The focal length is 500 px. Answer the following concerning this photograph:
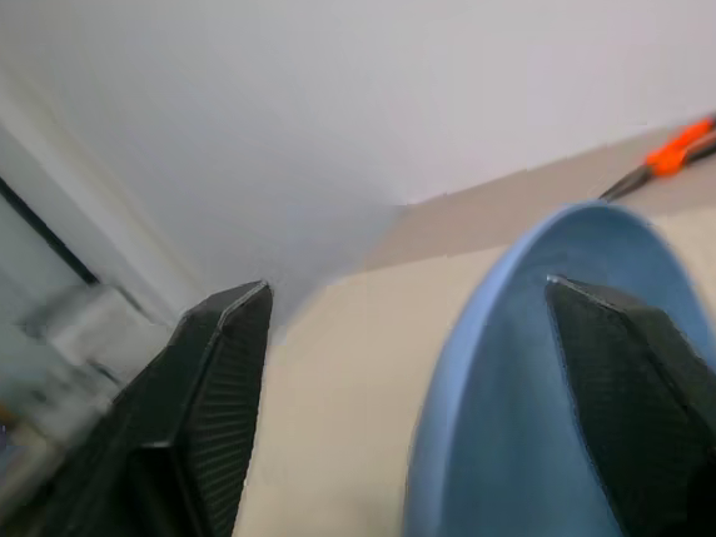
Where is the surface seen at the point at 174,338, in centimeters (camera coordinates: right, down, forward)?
(-2.6, 1.0, 7.1)

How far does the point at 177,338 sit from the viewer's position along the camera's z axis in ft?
0.233

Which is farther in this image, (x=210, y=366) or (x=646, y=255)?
(x=646, y=255)

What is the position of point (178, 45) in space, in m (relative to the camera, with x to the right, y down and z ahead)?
(-0.316, -0.393, 0.863)

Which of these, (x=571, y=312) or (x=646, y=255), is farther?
(x=646, y=255)

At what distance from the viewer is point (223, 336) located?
0.239ft

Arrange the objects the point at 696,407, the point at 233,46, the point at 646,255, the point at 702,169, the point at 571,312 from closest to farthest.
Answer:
the point at 696,407 → the point at 571,312 → the point at 646,255 → the point at 702,169 → the point at 233,46

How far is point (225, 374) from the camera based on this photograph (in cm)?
7.1

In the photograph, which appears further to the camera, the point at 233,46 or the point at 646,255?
the point at 233,46

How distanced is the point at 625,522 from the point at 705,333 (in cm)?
13.6

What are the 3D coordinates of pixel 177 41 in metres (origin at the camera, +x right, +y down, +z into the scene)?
(-0.317, -0.398, 0.860)

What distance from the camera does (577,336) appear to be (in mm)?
88

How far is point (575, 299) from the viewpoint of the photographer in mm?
90

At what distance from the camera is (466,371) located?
0.098 meters

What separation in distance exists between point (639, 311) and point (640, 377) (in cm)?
1.1

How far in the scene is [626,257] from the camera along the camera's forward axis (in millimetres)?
179

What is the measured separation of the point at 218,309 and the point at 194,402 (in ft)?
0.062

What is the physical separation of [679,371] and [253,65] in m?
0.855

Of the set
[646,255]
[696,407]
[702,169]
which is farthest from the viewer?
[702,169]

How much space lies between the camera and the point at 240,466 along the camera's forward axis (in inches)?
3.01

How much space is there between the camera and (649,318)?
74mm

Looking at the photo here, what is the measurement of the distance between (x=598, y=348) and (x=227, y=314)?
0.198 feet

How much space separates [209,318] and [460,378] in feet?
0.165
